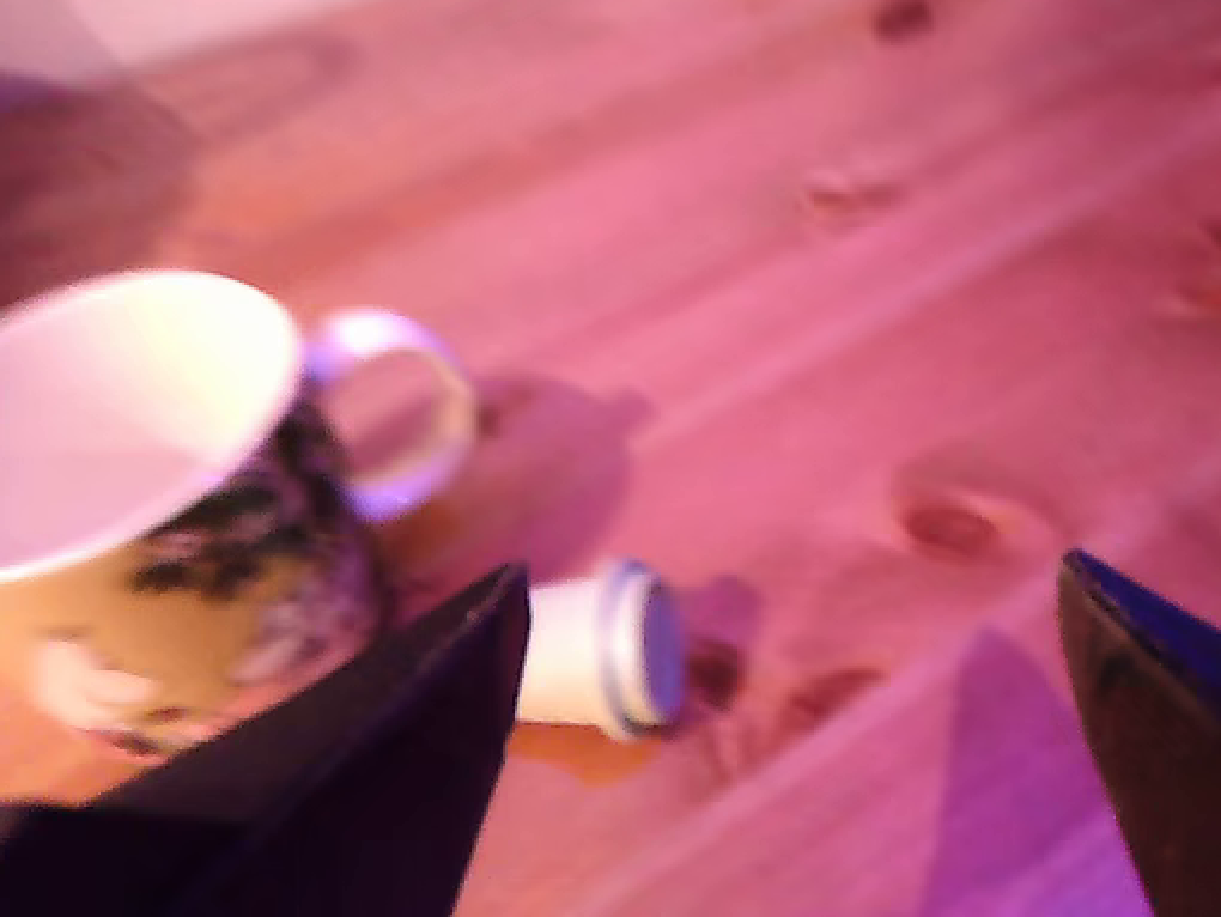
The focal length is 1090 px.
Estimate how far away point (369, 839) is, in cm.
9.4
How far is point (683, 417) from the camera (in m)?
0.305
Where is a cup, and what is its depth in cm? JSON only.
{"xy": [606, 640], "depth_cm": 21.6}
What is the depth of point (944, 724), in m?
0.229
